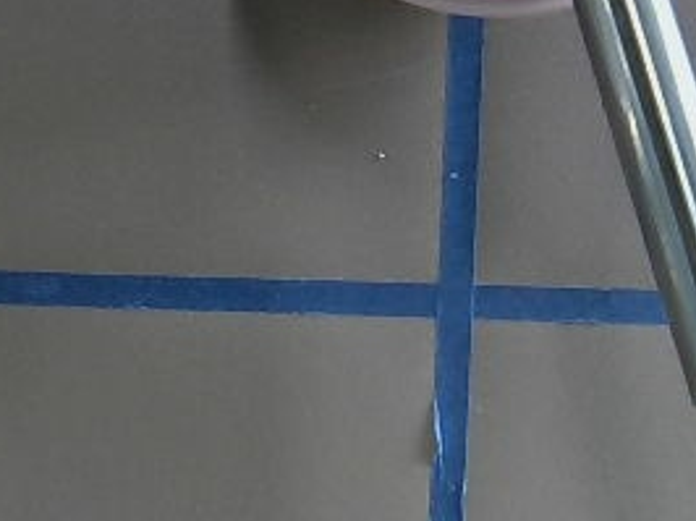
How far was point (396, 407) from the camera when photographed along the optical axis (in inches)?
13.55

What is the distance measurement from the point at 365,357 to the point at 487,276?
0.138ft

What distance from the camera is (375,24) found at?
0.352 m

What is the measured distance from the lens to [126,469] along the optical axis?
348 mm

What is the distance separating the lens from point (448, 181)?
0.348 meters

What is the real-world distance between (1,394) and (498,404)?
145 millimetres

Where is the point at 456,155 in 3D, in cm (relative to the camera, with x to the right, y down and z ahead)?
(3.1, -3.0, 34.8)

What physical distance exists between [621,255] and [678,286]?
111 mm

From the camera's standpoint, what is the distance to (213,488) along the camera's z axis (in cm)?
34.6

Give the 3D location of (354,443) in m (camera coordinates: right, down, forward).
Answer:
(0.002, 0.053, 0.344)

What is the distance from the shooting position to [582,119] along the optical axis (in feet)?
1.137

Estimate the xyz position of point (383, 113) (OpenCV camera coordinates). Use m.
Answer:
(0.010, -0.042, 0.350)

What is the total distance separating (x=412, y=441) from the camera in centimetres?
34.3

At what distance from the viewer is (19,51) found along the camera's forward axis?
14.10 inches

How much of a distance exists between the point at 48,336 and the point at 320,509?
9.4cm

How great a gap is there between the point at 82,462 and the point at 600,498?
0.149 meters

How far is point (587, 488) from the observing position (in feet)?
1.113

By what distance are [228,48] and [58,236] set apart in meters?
0.074
